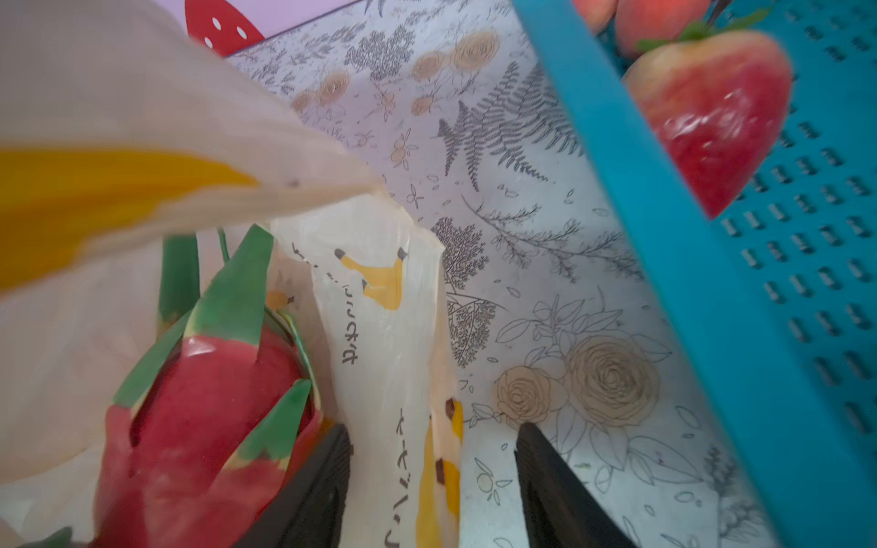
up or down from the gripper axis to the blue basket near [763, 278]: Up.
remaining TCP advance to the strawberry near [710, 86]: 7.2 cm.
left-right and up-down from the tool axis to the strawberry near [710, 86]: 10.9 cm to the right; 9.3 cm up.
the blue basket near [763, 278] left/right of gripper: Right.
